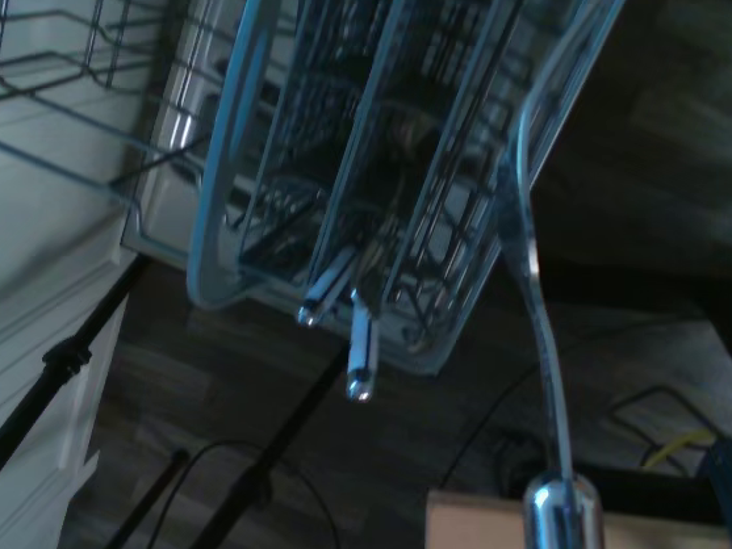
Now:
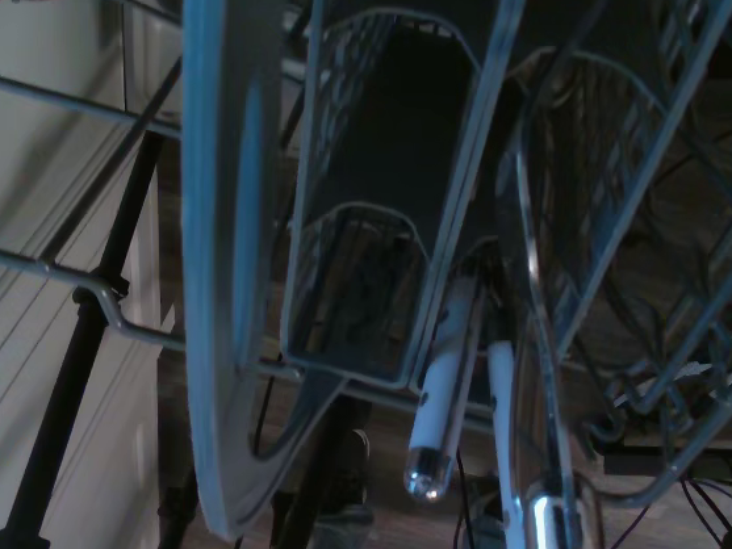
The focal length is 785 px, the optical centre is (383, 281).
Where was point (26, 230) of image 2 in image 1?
[20, 310]
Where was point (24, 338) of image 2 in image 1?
out of view
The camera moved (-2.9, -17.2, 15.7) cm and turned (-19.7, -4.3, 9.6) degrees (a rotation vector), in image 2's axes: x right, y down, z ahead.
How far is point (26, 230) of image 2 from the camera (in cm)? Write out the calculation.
Match in image 1: (20, 310)
Lens distortion: small
Corrected for the turn = (20, 310) rotated by (19.7, 4.3, -9.6) degrees = (66, 94)
Shift in y = 94 - 230 = -136 px
Pixels from centre = 94 - 281 = -187 px
Depth = (focal length × move down - pixels from centre × move ahead) / shift = (785 × (-17.2) - (-187) × 15.7) / (-136) = (-13502 - (-2935.9)) / (-136) = -10566.1 / (-136) = 77.7 cm
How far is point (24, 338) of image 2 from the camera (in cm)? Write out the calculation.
Match in image 1: out of view, so can't triangulate
Depth ≈ 81.5 cm
